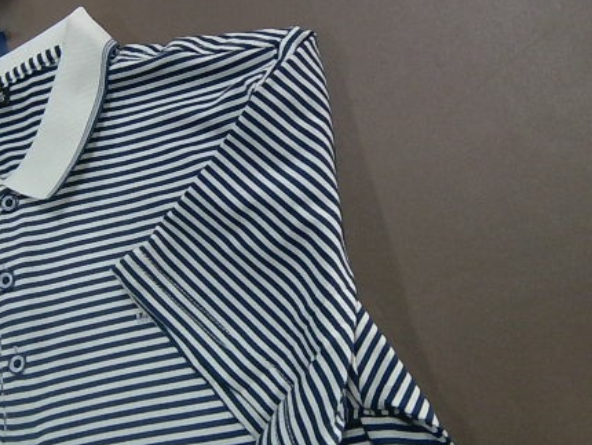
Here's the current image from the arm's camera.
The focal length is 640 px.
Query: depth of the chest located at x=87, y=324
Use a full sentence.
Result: The image puts the chest located at x=87, y=324 at a depth of 0.363 m.
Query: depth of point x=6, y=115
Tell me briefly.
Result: The image puts point x=6, y=115 at a depth of 0.409 m.
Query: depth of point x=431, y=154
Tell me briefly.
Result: The image puts point x=431, y=154 at a depth of 0.328 m.
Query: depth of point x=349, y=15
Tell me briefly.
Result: The image puts point x=349, y=15 at a depth of 0.359 m.
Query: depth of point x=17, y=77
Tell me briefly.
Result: The image puts point x=17, y=77 at a depth of 0.409 m.
